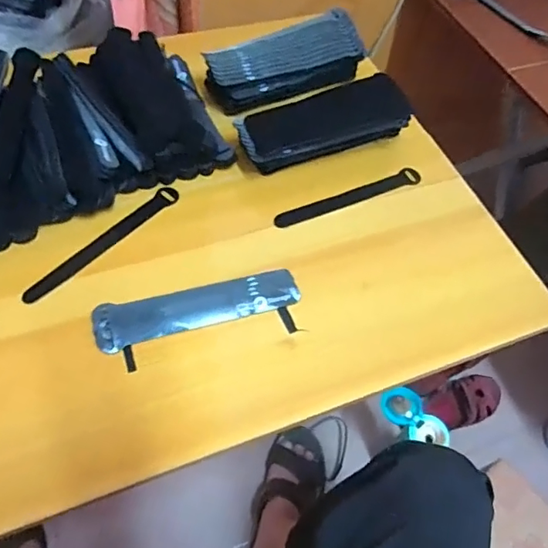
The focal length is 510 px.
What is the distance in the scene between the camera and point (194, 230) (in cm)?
56.5

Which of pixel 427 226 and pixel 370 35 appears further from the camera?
pixel 370 35

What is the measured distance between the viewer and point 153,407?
459mm

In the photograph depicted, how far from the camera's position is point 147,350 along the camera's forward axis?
1.578 feet

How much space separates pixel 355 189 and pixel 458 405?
22.04 inches

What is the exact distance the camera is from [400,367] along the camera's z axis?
49.2 centimetres

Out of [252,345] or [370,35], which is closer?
[252,345]

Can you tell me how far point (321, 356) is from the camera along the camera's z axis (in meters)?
0.493

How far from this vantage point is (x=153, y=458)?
44.0 centimetres

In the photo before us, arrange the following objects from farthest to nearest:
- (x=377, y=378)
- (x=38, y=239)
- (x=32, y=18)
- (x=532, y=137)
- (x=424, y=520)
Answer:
(x=32, y=18)
(x=532, y=137)
(x=38, y=239)
(x=377, y=378)
(x=424, y=520)

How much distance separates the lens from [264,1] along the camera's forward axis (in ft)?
2.671

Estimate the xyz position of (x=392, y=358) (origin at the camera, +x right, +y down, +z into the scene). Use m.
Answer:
(0.115, 0.082, 0.496)

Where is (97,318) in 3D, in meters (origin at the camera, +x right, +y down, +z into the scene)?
(-0.168, 0.042, 0.487)

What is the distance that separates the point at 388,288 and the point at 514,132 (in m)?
0.531

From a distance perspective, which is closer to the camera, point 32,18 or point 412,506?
point 412,506

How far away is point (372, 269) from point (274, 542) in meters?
0.479

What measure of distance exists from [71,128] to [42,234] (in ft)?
0.395

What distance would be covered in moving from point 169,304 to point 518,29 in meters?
0.689

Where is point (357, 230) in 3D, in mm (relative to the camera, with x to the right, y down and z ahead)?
(94, -49, 572)

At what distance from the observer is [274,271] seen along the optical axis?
53.9cm

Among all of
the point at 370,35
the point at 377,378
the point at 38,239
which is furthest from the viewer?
the point at 370,35

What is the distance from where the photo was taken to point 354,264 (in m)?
0.548

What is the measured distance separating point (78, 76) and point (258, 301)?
354mm
